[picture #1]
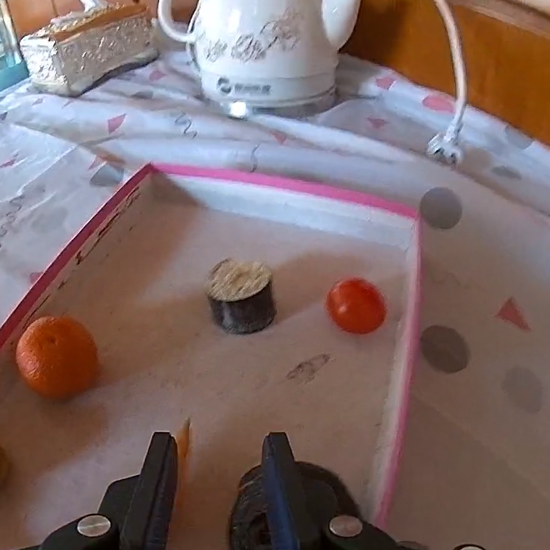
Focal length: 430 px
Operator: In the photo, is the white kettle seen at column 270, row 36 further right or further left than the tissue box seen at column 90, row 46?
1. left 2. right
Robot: 2. right
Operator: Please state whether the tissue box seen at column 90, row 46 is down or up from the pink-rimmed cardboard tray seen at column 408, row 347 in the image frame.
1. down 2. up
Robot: 2. up
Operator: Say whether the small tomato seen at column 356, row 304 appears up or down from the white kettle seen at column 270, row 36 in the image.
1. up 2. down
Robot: 2. down
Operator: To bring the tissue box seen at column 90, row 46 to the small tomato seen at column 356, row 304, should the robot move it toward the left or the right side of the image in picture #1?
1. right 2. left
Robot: 1. right
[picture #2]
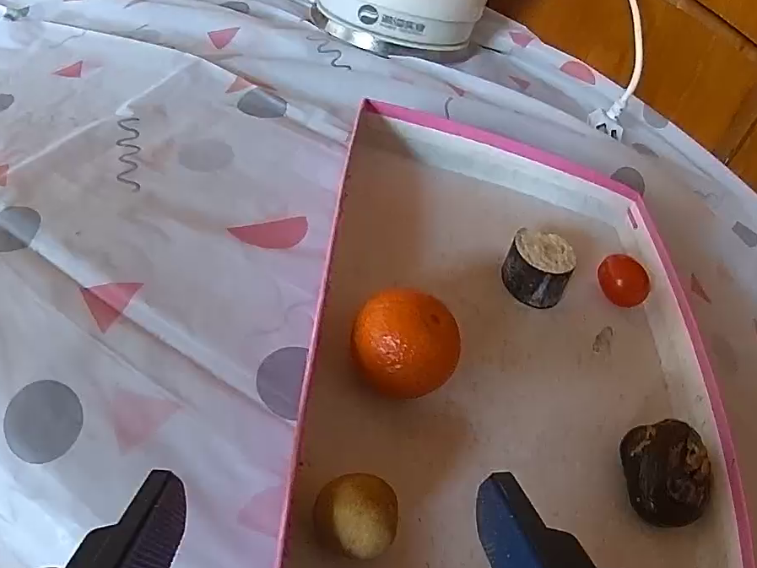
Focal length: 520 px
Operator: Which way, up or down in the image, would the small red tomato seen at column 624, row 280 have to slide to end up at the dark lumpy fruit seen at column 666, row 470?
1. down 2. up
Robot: 1. down
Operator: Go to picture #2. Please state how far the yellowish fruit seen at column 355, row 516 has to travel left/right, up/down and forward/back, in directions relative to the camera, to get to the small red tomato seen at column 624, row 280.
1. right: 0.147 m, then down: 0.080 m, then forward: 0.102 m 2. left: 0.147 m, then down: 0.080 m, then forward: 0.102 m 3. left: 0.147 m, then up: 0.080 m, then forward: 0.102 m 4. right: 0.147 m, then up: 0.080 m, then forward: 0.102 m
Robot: 4. right: 0.147 m, then up: 0.080 m, then forward: 0.102 m
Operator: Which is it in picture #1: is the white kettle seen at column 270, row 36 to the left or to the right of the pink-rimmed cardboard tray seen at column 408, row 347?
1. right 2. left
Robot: 2. left
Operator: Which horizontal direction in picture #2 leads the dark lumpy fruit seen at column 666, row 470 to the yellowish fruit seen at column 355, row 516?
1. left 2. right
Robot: 1. left
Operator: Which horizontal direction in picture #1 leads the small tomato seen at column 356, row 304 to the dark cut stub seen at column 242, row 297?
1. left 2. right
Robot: 1. left
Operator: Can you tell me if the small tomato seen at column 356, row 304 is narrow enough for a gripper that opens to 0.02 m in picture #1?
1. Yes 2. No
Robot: 2. No
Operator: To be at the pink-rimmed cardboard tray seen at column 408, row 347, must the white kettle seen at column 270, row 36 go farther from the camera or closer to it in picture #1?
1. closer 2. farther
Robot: 1. closer
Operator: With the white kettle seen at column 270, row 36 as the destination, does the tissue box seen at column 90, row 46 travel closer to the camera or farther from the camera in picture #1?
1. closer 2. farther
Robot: 1. closer
